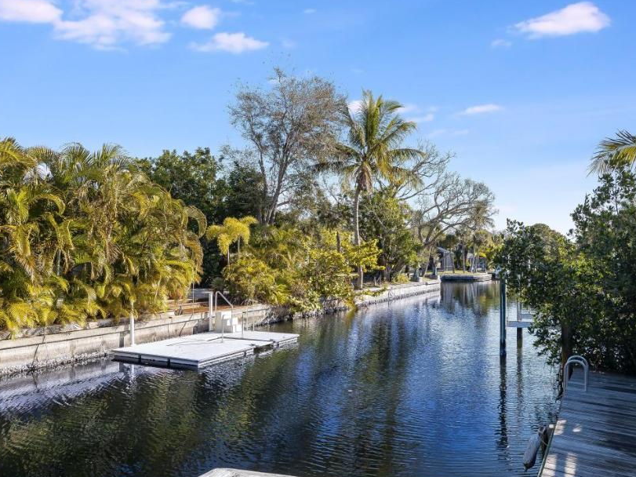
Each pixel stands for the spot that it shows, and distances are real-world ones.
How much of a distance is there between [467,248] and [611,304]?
197 feet

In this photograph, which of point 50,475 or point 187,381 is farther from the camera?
point 187,381

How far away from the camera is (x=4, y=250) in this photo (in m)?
13.2

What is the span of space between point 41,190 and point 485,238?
5110 cm

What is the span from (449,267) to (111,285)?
64.6 metres

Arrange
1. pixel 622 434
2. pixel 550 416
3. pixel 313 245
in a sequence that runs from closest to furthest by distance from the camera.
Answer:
1. pixel 622 434
2. pixel 550 416
3. pixel 313 245

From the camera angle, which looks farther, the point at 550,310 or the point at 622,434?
the point at 550,310

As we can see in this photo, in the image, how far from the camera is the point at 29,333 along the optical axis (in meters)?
13.8

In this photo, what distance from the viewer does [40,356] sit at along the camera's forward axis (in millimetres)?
13909

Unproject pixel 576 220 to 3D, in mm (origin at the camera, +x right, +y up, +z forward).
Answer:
(5403, 382, 11066)

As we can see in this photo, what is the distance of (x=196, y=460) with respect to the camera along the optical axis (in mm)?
8313

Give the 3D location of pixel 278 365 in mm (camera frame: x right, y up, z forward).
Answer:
(-970, -3264, 14453)

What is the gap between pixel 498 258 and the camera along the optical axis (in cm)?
1110

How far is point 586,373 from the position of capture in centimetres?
830

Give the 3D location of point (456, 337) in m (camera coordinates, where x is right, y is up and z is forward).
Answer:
(4.90, -3.52, 19.20)

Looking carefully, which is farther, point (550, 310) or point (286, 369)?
point (286, 369)

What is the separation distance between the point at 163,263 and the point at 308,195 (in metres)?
15.7

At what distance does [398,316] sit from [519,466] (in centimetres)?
1816

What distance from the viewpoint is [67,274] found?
15.0m

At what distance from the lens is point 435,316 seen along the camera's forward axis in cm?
2593

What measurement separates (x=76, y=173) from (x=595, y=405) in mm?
13473

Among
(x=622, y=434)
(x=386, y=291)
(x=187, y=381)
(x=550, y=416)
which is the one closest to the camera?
(x=622, y=434)

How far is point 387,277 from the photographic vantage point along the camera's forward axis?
128ft
